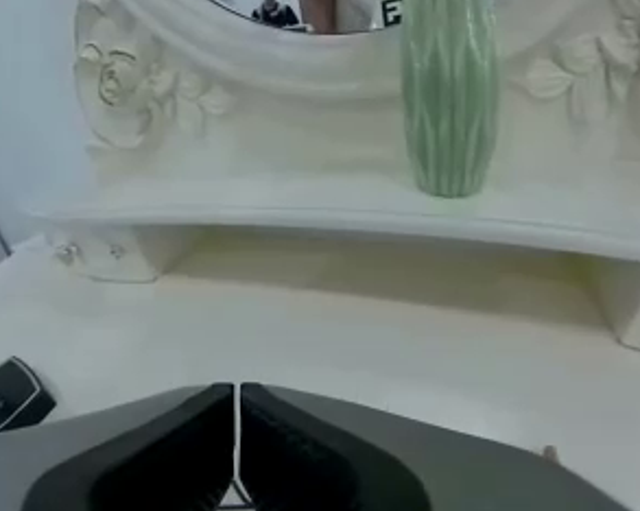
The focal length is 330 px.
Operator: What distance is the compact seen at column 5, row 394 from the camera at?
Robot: 15.8 centimetres.
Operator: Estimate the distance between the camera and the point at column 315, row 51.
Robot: 22.8 centimetres.
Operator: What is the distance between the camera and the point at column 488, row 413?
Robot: 17.8 centimetres.
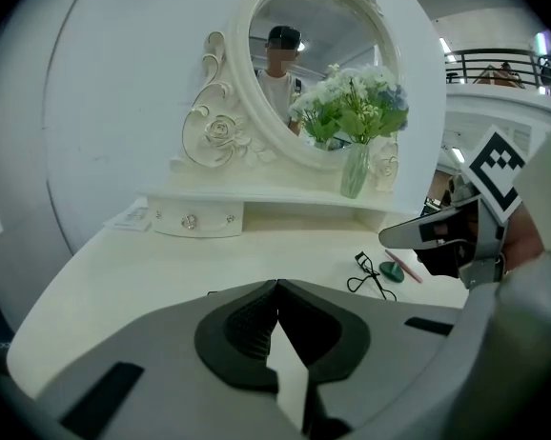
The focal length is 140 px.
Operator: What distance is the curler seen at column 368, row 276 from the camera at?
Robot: 21.5 centimetres.
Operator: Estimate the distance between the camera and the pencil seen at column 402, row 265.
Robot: 24.8 centimetres.
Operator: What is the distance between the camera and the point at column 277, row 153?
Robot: 31.6 centimetres.
